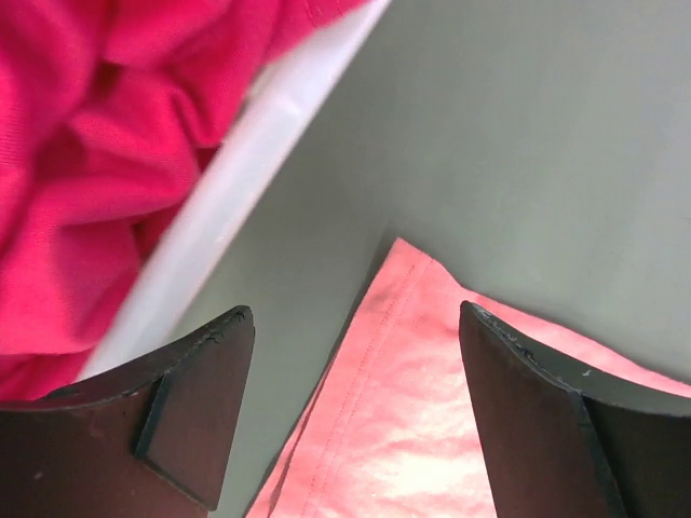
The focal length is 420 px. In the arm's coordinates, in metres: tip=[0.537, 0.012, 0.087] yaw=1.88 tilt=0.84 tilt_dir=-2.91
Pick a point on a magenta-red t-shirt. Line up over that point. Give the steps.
Magenta-red t-shirt: at (96, 163)
Going straight down, the gripper lands at: (344, 294)
Error right in the image ≈ -0.059 m
Error up in the image ≈ 0.041 m
Image right, in the arm's axes = (cos(yaw), sin(yaw)) = (cos(1.88), sin(1.88)) = (-0.304, 0.953)
Image up, in the arm's axes = (-sin(yaw), cos(yaw)) = (-0.953, -0.304)
Move = error right * image right + error up * image up = -0.059 * (-0.304, 0.953) + 0.041 * (-0.953, -0.304) = (-0.021, -0.069) m
Goal = tip + move = (0.537, 0.012) + (-0.021, -0.069) = (0.516, -0.057) m
Length of the move = sqrt((-0.021)^2 + (-0.069)^2) = 0.072 m
Lined up already (within 0.02 m)? 0.072 >= 0.02, so no
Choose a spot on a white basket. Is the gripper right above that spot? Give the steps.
White basket: at (238, 183)
Going straight down, the gripper lands at: (344, 294)
Error right in the image ≈ -0.032 m
Error up in the image ≈ 0.039 m
Image right, in the arm's axes = (cos(yaw), sin(yaw)) = (cos(1.88), sin(1.88)) = (-0.304, 0.953)
Image up, in the arm's axes = (-sin(yaw), cos(yaw)) = (-0.953, -0.304)
Move = error right * image right + error up * image up = -0.032 * (-0.304, 0.953) + 0.039 * (-0.953, -0.304) = (-0.027, -0.042) m
Goal = tip + move = (0.537, 0.012) + (-0.027, -0.042) = (0.510, -0.030) m
Length of the move = sqrt((-0.027)^2 + (-0.042)^2) = 0.050 m
Lined up (within 0.02 m)? 0.050 >= 0.02, so no
